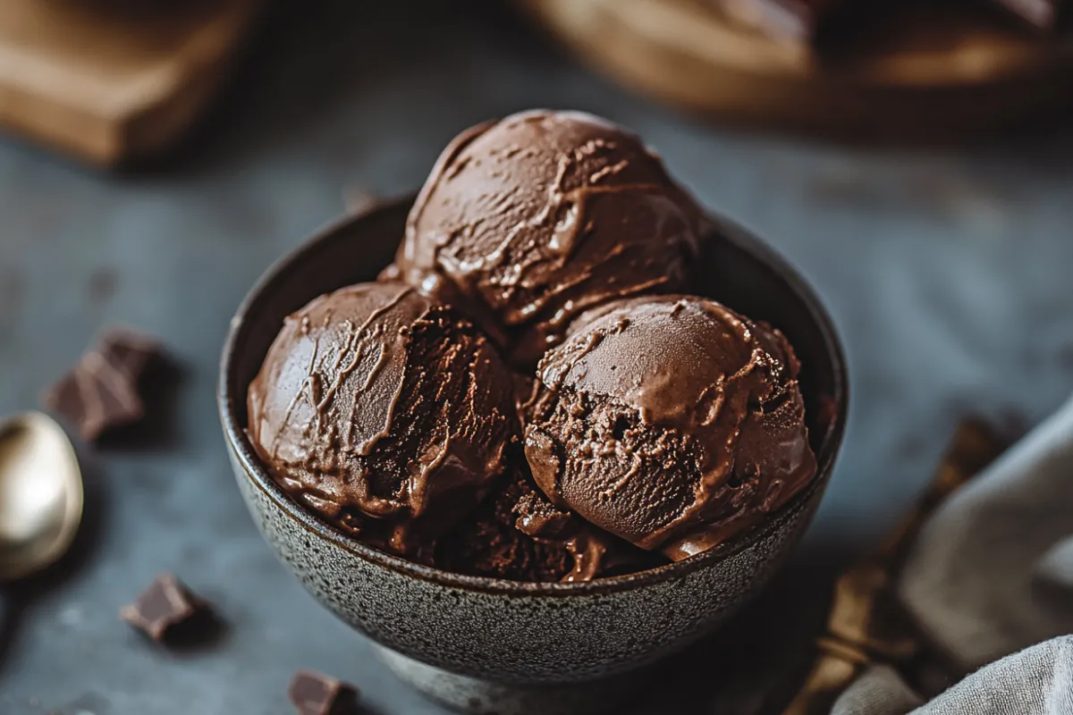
I'd like to know which is nearer the camera: the chocolate ice cream scoop at 546,226 or the chocolate shard at 105,383. Reply in plain English.
The chocolate ice cream scoop, it seems.
For this image, determine the depth of pixel 619,397. Reply in plain English.
About 11.5 inches.
What's the depth to the bowl rim at 500,584? Reply in plain English.
I'd estimate 11.0 inches.
